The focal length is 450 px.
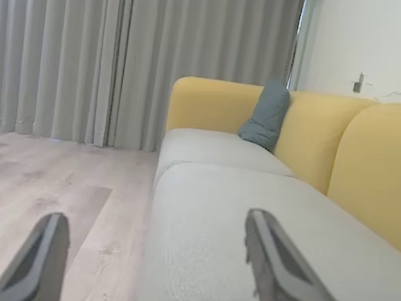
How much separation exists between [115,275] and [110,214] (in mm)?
631

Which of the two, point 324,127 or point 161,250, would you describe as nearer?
point 161,250

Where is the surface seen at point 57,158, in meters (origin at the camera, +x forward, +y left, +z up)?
(2.989, 0.976, -0.053)

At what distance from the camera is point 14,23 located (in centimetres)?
358.9

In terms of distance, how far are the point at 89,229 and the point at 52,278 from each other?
176.8 centimetres

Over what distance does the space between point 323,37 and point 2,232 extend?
240.5 centimetres

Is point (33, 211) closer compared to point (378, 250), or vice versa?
point (378, 250)

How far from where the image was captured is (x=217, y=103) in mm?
2886

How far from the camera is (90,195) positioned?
227.2cm

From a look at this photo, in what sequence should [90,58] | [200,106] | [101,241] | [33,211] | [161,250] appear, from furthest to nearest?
[90,58] > [200,106] > [33,211] > [101,241] > [161,250]

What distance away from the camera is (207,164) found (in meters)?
1.677

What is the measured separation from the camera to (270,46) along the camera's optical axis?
3779 millimetres

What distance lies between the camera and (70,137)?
3.725 meters

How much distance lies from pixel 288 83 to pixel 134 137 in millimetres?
1335

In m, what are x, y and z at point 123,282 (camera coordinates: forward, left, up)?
(1.368, 0.242, -0.414)

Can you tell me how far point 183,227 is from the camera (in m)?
0.946

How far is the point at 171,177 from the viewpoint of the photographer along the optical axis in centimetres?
147.7

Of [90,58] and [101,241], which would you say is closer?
[101,241]

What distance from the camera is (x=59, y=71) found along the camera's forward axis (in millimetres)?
3651

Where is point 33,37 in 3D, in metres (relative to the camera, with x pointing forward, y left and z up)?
(3.614, 1.360, 0.916)

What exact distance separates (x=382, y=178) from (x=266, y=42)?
263.0 cm

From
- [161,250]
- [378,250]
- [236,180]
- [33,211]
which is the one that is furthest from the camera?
[33,211]

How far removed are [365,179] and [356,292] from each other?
0.754 metres
